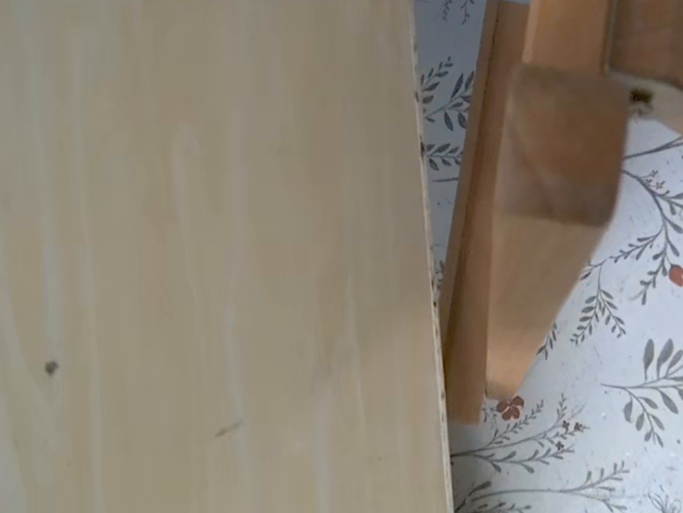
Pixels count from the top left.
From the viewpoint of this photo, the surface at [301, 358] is 18.6 centimetres away.
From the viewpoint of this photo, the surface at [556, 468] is 29.7 centimetres away.
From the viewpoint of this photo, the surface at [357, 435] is 19.4 centimetres away.
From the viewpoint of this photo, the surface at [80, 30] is 16.6 centimetres away.
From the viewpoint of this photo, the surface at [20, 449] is 15.8 centimetres away.
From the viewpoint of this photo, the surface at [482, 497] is 32.0 centimetres away.
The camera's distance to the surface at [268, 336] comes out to 18.3 centimetres.
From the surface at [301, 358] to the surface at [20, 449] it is 6.3 centimetres.
